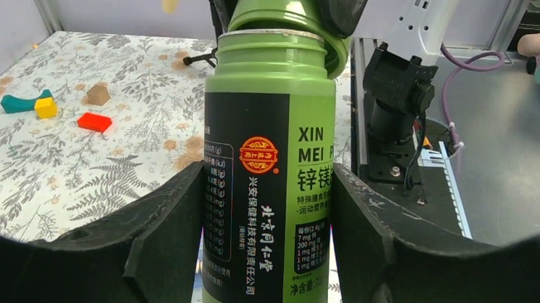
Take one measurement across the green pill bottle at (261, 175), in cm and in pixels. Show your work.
Real size: about 4.4 cm
Edges: (206, 174), (331, 177)
Size in the image = sqrt((331 - 206)^2 + (177 - 174)^2) = 125 px
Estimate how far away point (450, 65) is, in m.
0.710
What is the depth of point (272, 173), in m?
0.114
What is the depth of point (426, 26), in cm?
42.6
